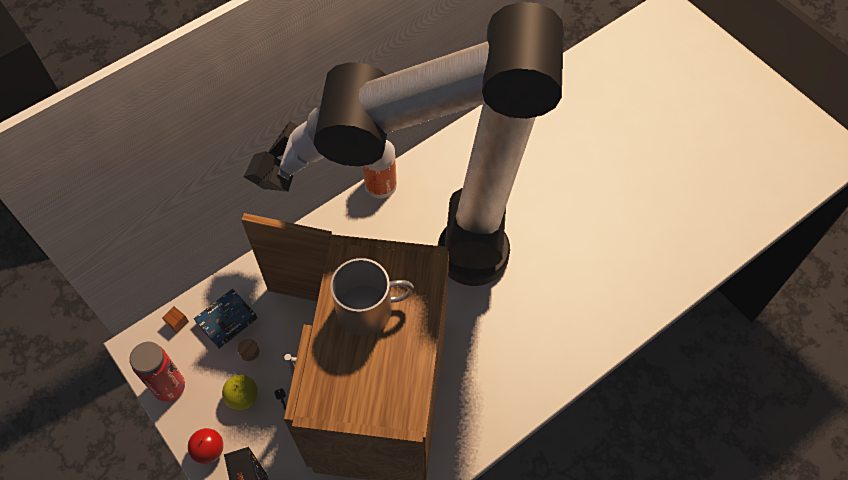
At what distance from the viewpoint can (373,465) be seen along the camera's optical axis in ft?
4.679

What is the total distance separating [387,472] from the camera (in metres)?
1.456

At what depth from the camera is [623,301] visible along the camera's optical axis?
5.520ft

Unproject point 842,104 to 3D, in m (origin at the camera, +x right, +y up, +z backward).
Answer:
(0.890, 0.288, -1.848)

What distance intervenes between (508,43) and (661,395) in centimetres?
160.0

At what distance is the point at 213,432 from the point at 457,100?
2.400ft

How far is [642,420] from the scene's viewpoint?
2.452 metres

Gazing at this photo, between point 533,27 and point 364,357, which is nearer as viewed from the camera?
point 533,27

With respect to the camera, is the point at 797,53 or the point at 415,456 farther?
the point at 797,53

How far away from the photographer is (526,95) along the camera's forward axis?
118.8cm

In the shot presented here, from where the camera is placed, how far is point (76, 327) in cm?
259.8

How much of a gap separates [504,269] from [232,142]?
729mm

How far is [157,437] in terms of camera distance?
2.435 meters

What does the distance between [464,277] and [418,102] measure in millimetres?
508

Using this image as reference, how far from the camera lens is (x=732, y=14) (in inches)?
77.36

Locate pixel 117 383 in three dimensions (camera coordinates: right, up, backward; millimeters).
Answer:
(-887, -415, -2513)

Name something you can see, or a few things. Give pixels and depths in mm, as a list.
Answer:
- box (225, 318): 1642 mm
- bottle (382, 174): 1720 mm

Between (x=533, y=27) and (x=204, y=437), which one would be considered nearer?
(x=533, y=27)
